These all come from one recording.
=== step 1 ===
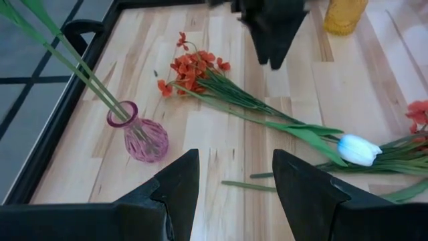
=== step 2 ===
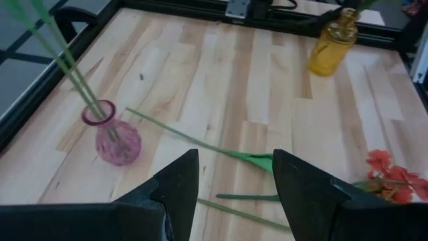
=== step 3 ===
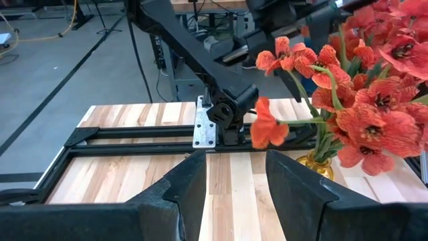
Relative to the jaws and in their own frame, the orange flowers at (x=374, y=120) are 98 mm right, 6 mm up and 43 mm forward.
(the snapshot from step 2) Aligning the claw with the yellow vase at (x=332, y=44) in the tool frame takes 213 mm right and 57 mm up.
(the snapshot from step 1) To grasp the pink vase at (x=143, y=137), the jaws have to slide left.
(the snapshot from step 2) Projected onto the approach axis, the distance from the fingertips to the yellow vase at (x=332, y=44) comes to 345 mm.
